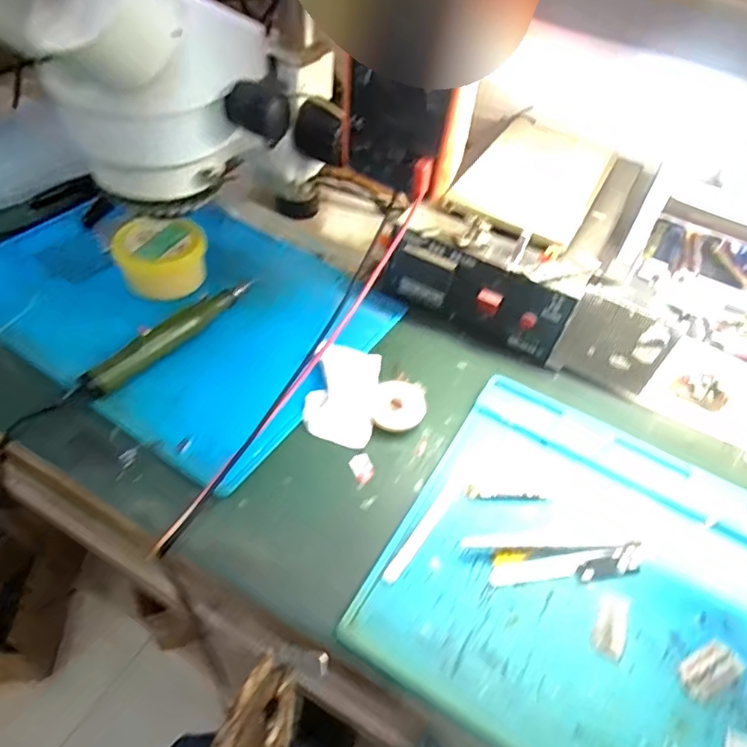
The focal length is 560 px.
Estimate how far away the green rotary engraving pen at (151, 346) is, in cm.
46.1
